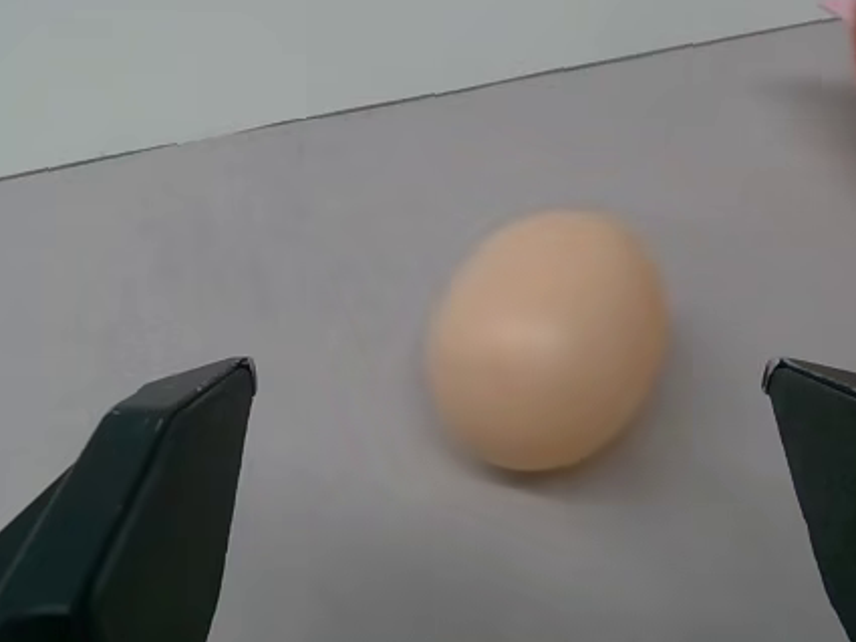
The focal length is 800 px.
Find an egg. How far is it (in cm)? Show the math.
Position in the image: (550, 339)
Edges: (546, 212), (546, 469)
Size in the image = 469 - 212 = 257 px
Real size ≈ 4.5 cm
Depth = focal length × real size / size in the image = 800 × 4.5 / 257 = 14.0 cm
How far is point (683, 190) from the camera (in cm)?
19.0
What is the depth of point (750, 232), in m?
0.179
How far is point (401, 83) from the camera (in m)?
0.223
